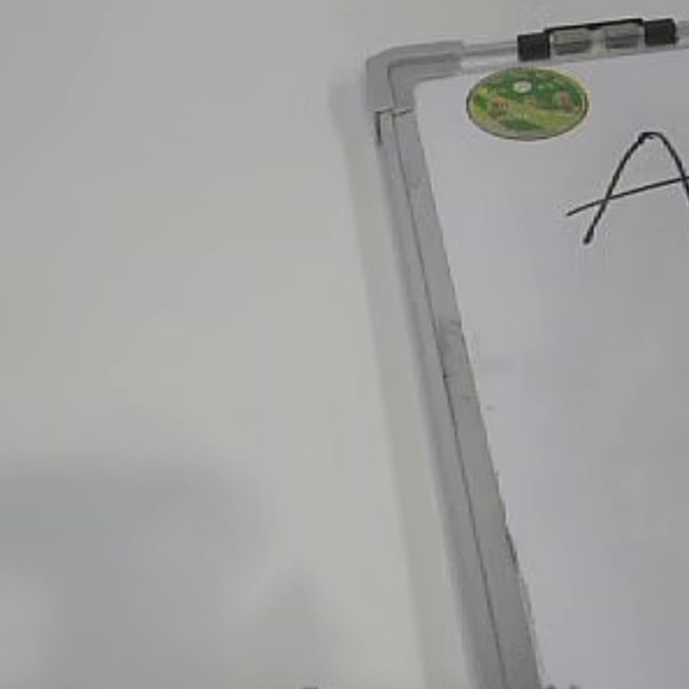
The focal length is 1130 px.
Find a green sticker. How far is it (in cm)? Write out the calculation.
Pixel: (527, 105)
Endpoints: (469, 103), (588, 103)
Span in the image = 588 - 469 = 119 px
Physical span ≈ 5.7 cm
Distance = focal length * physical span / span in the image = 1130 * 5.7 / 119 = 54.1 cm
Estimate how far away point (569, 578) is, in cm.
38.9
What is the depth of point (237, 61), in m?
0.591
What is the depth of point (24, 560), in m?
0.396
